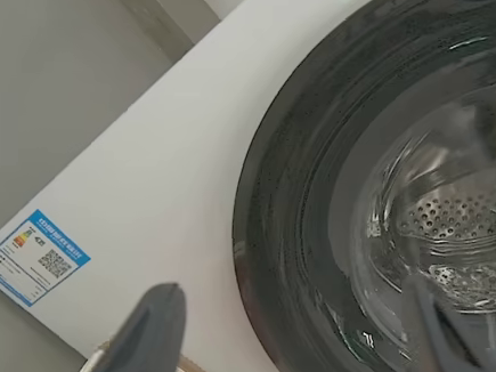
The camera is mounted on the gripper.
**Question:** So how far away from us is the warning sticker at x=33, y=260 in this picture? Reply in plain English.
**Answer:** The warning sticker at x=33, y=260 sits 54.7 centimeters from the camera.

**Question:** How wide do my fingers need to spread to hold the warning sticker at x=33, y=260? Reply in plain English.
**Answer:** A gripper closing on the warning sticker at x=33, y=260 needs an opening of about 6.3 centimeters.

